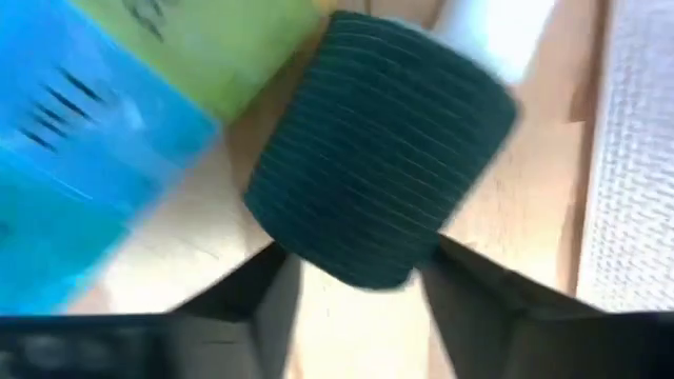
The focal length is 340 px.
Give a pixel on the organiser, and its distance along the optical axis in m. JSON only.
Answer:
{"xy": [74, 138], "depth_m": 0.069}

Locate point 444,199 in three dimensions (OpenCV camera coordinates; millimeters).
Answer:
(26, 3, 80)

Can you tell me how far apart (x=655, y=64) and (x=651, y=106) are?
0.042ft

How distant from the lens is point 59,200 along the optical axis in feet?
0.236

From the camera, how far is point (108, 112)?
0.225 feet

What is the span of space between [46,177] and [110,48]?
0.030 metres

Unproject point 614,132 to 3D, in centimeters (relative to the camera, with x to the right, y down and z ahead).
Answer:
(9.6, -1.9, 11.6)

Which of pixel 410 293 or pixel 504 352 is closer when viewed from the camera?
pixel 504 352

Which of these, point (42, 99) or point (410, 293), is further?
point (410, 293)

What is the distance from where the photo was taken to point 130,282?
0.353 ft

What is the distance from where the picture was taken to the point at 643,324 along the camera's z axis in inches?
1.49

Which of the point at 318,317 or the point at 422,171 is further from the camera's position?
the point at 318,317

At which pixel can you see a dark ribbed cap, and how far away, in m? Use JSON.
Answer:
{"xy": [379, 148], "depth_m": 0.075}

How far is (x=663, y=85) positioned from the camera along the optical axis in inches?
3.92

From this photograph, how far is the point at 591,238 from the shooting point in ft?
0.459

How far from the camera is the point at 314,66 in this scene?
83 mm

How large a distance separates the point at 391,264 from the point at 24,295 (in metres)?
0.085

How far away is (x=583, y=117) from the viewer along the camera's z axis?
12.7cm
